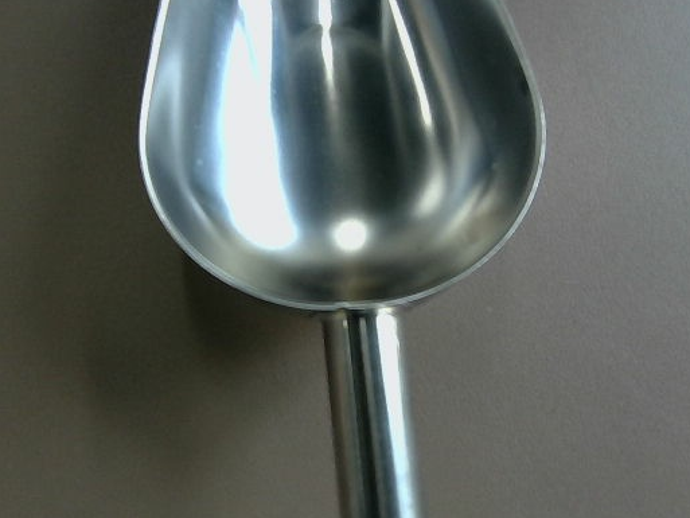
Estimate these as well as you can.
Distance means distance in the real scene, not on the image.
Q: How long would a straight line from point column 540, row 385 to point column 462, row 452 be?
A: Roughly 3.0cm
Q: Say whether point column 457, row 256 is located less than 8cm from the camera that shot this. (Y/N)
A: N
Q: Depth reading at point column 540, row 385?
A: Roughly 18.5cm
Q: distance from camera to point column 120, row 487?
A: Roughly 17.7cm
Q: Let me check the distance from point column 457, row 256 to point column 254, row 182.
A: Roughly 5.7cm
